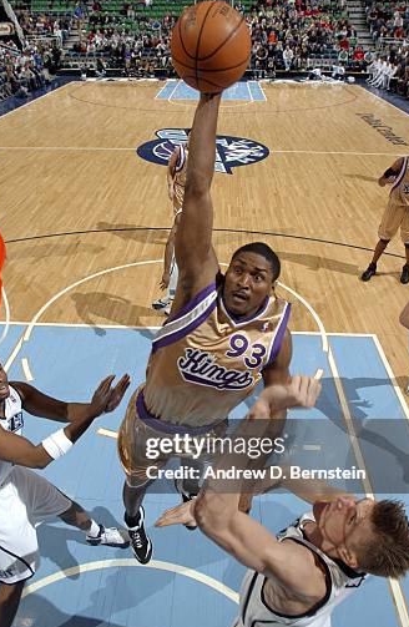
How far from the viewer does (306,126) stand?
15730 mm

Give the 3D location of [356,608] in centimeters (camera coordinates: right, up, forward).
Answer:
(96, -188, 324)

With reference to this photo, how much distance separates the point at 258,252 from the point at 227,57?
1024 mm

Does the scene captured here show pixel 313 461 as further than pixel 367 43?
No

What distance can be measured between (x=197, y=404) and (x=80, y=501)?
166 centimetres

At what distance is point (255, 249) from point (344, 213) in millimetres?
7563

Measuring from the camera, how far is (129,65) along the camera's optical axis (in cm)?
2451

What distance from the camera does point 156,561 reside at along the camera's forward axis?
3.48 meters

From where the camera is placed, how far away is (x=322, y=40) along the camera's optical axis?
988 inches

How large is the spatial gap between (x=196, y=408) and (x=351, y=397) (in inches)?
103

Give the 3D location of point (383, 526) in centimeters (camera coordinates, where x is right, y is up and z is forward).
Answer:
(63, -75, 180)

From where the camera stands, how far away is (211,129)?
2.33 m

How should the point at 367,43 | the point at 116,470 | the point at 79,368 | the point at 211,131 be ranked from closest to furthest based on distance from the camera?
the point at 211,131, the point at 116,470, the point at 79,368, the point at 367,43

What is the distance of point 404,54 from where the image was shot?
2219cm

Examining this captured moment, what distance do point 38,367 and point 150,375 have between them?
2.76 m

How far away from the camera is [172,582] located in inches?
132

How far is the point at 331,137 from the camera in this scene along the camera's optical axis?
14472 mm

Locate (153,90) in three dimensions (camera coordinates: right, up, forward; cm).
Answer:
(-206, 906, 2118)

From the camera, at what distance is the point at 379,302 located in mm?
6569

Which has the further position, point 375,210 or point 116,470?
point 375,210

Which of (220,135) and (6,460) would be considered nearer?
(6,460)

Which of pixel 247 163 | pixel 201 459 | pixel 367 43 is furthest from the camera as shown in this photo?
pixel 367 43

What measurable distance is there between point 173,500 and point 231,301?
2.18 metres
